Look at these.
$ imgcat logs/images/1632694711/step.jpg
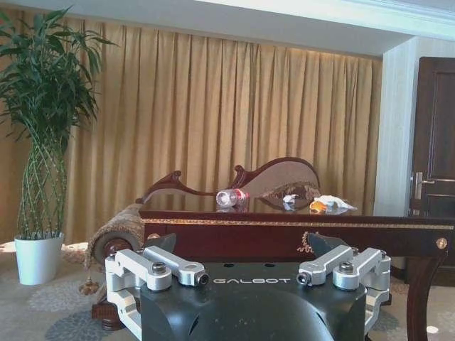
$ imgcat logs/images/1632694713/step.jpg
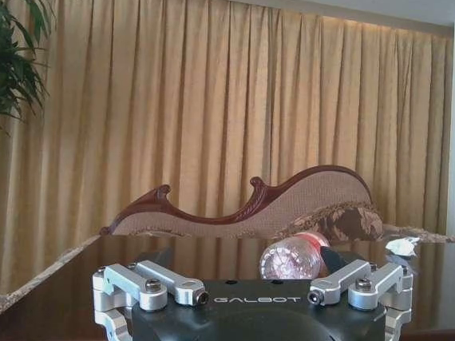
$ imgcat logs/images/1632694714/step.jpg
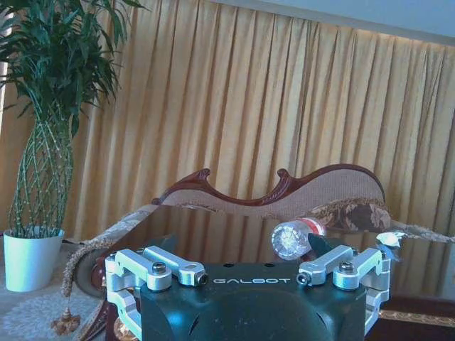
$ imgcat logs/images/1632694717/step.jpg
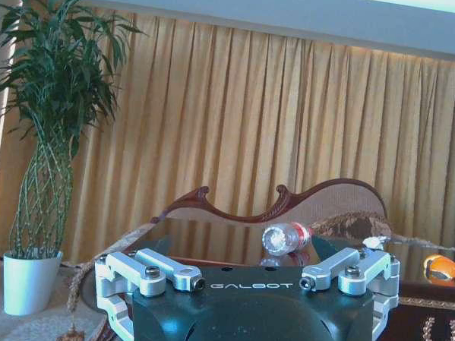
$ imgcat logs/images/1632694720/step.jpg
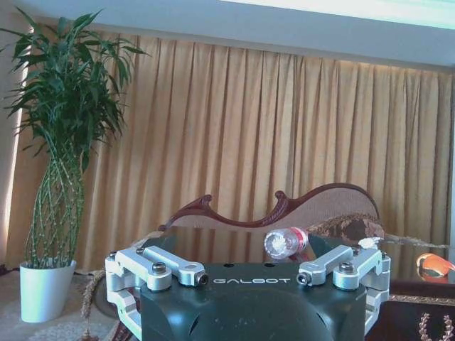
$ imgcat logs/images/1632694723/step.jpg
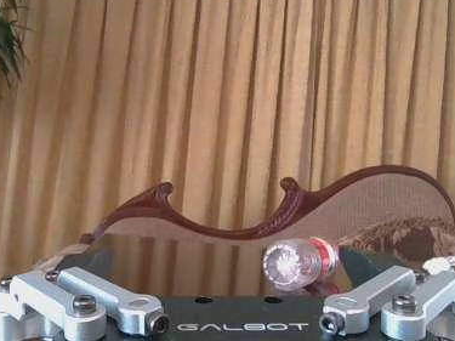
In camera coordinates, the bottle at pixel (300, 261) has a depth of 0.62 meters.
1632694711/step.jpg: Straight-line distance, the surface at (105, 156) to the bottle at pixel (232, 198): 2.29 meters.
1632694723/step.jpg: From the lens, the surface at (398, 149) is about 2.84 meters away.
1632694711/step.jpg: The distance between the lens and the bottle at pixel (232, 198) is 1.01 meters.
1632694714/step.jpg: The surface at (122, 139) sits 2.47 meters from the camera.
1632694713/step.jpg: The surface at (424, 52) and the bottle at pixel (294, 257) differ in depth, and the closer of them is the bottle at pixel (294, 257).
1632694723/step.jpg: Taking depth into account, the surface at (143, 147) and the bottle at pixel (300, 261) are 2.09 meters apart.
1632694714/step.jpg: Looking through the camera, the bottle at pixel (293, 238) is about 0.47 meters away.
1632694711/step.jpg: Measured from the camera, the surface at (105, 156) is 2.88 meters away.
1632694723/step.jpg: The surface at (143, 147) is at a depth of 2.62 meters.
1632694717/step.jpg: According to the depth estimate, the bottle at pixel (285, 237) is 0.61 meters from the camera.
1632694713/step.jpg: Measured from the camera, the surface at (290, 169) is 2.58 meters away.
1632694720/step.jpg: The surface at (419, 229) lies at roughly 2.81 meters from the camera.
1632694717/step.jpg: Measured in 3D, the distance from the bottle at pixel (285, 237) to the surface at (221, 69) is 2.37 meters.
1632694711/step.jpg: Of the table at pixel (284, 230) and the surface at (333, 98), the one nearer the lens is the table at pixel (284, 230).
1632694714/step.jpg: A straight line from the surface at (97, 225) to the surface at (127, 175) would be 0.52 meters long.
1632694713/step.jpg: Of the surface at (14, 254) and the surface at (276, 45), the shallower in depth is the surface at (14, 254).
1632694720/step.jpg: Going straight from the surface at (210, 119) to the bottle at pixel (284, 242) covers 2.24 meters.
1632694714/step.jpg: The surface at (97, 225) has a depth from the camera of 2.49 meters.
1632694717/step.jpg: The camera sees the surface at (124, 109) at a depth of 2.65 meters.
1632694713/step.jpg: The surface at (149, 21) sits 2.38 meters from the camera.
